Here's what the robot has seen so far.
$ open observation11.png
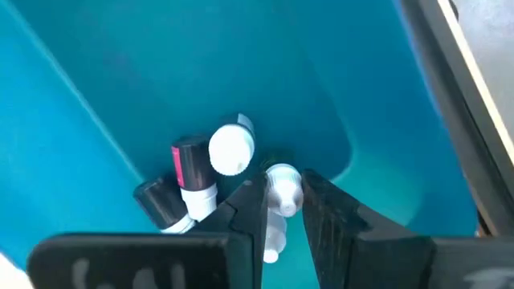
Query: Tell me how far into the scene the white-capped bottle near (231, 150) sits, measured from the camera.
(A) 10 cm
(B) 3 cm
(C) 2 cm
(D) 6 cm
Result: (A) 10 cm
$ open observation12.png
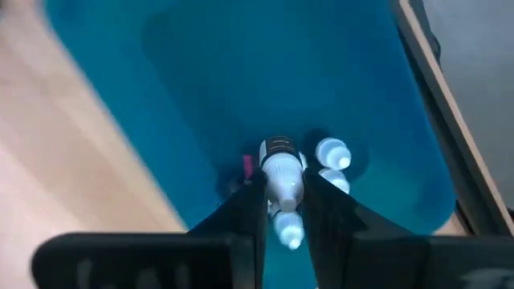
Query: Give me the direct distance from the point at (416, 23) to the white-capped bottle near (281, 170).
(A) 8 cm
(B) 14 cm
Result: (B) 14 cm
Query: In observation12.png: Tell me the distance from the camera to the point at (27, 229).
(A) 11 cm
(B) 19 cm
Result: (B) 19 cm
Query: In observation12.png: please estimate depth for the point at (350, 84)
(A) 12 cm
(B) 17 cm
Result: (B) 17 cm
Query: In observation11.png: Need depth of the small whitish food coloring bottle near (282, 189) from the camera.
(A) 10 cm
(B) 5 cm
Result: (A) 10 cm
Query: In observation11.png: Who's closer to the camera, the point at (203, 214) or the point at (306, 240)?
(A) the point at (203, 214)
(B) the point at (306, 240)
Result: (A) the point at (203, 214)
